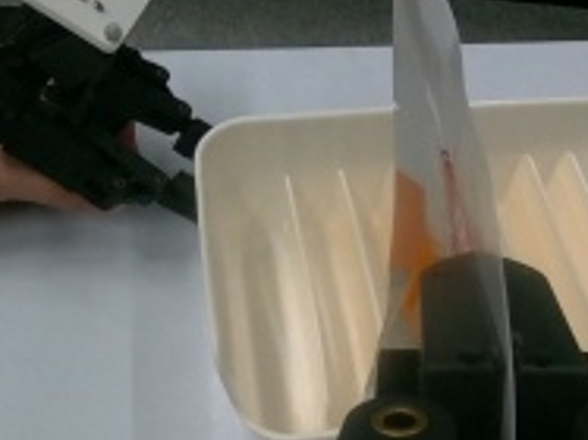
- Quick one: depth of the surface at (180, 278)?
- 15.1 inches
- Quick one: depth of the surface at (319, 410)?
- 13.0 inches
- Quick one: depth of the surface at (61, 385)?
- 13.6 inches
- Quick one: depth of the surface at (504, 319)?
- 3.2 inches
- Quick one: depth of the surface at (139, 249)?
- 15.6 inches
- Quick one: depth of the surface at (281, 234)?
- 15.0 inches
